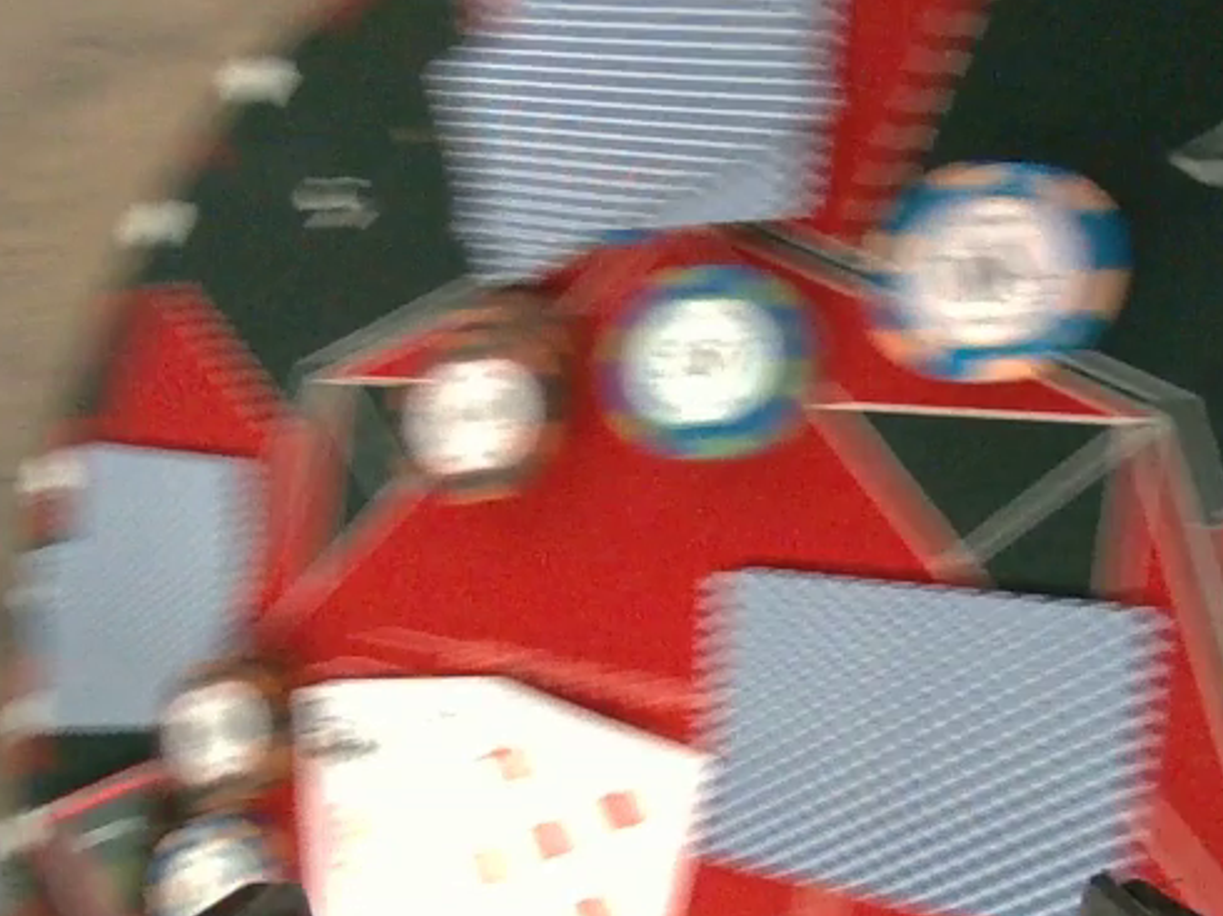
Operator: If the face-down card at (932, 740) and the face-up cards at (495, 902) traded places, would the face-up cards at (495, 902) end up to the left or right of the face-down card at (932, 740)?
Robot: right
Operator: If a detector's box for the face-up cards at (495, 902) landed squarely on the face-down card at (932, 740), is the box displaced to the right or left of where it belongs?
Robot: right
